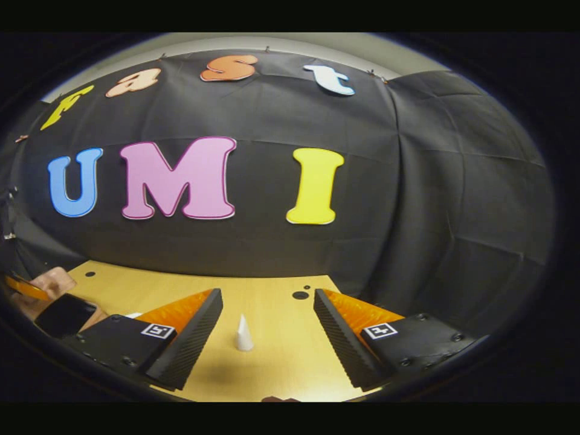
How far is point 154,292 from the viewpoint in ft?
1.479

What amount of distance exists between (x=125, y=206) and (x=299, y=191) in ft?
1.863

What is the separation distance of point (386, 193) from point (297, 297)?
21.70 inches

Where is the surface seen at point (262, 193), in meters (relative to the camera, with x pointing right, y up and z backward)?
(-0.077, 0.078, -0.518)

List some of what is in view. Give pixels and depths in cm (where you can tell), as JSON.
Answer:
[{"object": "tabletop", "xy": [277, 290], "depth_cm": 58.3}, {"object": "small white tapered tube", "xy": [244, 333]}]

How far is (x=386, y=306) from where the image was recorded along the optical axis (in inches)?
25.77

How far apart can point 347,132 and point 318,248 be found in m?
0.471

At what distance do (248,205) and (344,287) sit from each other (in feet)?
1.950

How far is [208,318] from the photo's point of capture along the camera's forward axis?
0.094 meters

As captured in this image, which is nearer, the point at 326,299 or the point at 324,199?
the point at 326,299

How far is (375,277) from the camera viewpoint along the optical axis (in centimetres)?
72.5

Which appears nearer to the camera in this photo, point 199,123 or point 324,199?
point 199,123

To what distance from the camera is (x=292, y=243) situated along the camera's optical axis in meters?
0.606

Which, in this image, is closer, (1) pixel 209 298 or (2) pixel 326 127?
(1) pixel 209 298

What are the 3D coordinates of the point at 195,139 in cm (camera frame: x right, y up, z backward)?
(-24.9, 25.5, -40.9)

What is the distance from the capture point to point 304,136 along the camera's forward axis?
19.39 inches

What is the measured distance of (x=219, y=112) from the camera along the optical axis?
1.314ft

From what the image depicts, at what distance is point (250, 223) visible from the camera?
21.29 inches
